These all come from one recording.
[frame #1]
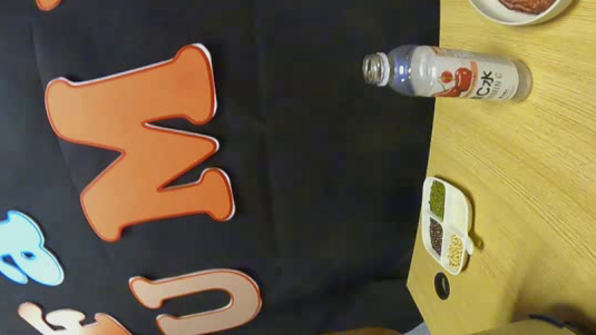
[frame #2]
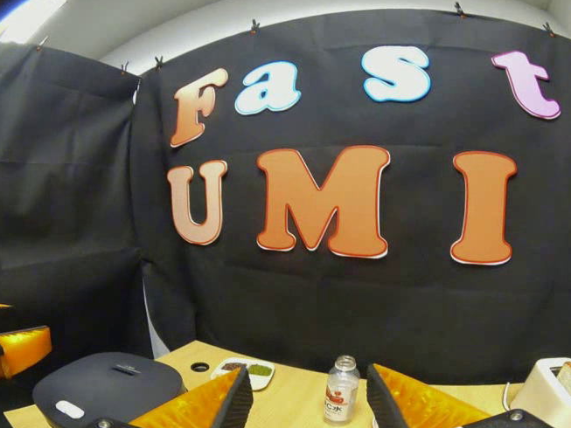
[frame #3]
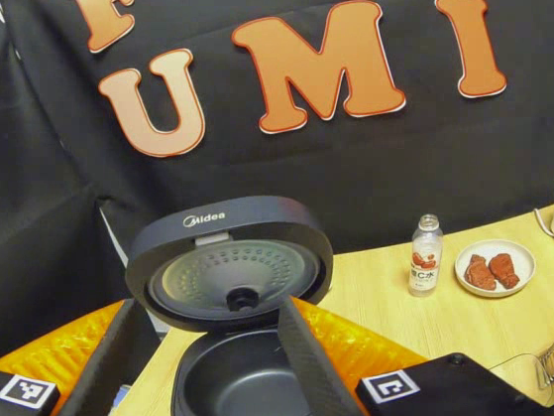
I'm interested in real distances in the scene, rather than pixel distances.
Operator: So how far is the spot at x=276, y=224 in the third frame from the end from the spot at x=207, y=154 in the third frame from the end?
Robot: Roughly 22.7 centimetres.
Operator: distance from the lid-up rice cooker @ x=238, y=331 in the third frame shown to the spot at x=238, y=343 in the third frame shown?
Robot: Roughly 2.1 centimetres.
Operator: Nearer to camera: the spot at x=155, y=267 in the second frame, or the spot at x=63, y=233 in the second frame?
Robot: The spot at x=63, y=233 in the second frame.
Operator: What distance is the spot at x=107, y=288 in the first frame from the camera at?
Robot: Roughly 73.9 centimetres.
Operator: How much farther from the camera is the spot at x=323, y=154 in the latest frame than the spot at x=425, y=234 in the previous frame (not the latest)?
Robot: 12.4 centimetres.
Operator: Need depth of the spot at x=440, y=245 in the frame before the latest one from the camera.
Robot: Roughly 59.1 centimetres.
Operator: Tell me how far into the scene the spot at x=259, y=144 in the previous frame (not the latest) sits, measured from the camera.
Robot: Roughly 82.5 centimetres.
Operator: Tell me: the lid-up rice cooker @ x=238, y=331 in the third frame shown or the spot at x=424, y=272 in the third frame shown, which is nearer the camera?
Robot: The lid-up rice cooker @ x=238, y=331 in the third frame shown.
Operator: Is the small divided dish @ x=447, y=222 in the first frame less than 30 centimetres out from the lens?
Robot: No.
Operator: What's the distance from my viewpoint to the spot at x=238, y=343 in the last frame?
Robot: Roughly 41.0 centimetres.
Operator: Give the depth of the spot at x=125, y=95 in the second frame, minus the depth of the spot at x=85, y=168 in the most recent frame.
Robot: 28.8 centimetres.
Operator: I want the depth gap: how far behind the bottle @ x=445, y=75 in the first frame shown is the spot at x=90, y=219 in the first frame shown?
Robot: Roughly 31.0 centimetres.
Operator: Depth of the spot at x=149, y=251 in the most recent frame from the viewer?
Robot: Roughly 26.5 centimetres.
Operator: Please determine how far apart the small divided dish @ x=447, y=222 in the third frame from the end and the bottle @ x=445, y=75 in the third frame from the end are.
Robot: Roughly 36.6 centimetres.
